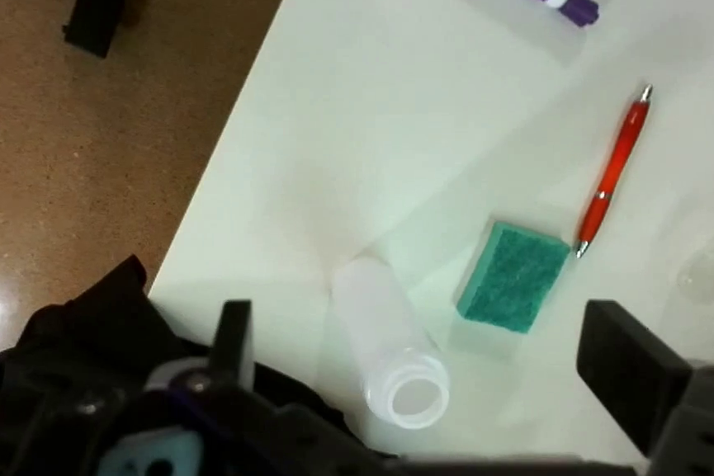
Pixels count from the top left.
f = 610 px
For my lab report, what is the width of the green sponge?
[a] 0.038 m
[b] 0.103 m
[c] 0.171 m
[d] 0.062 m
[d] 0.062 m

Planning a pinch grasp on the white bottle: how wide is it?
[a] 0.045 m
[b] 0.085 m
[a] 0.045 m

Work out how far the green sponge near 525,256 is from the white bottle near 393,349.
[a] 0.128 m
[b] 0.186 m
[b] 0.186 m

